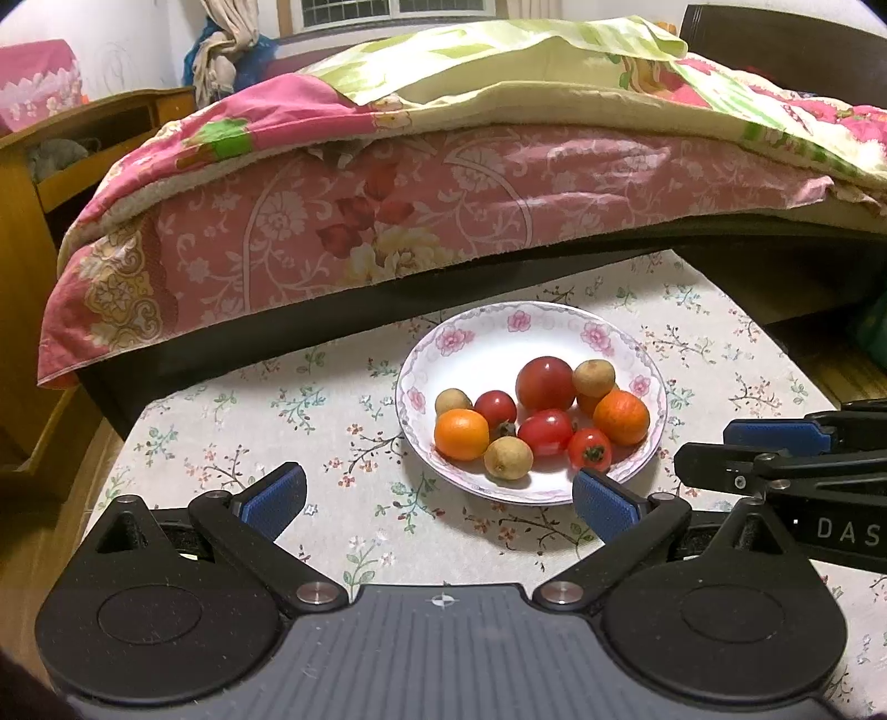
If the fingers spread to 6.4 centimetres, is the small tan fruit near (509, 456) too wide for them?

no

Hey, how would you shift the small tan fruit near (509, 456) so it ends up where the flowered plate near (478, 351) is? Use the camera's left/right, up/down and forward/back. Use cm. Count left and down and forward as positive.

(1.0, -6.5, 9.6)

